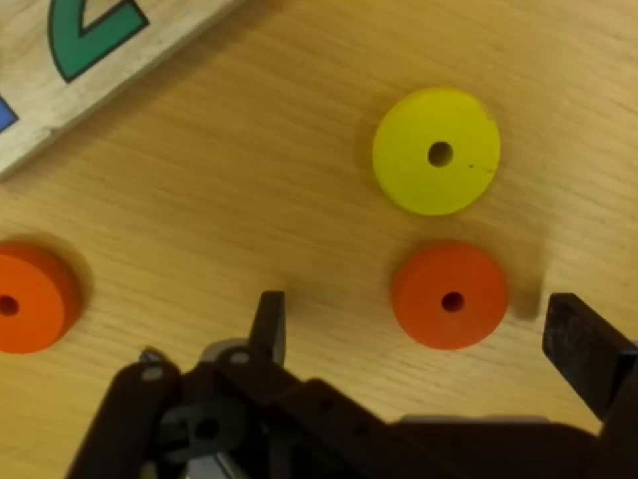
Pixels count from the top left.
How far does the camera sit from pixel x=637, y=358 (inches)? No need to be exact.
Estimated at 5 in.
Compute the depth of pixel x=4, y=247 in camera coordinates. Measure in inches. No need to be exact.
It's 6 in away.
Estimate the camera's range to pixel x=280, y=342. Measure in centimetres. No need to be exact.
14 cm or so.
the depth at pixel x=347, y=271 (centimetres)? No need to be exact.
Approximately 16 cm.
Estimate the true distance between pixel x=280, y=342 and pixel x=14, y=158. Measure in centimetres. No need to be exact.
approx 9 cm
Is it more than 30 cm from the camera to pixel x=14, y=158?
no
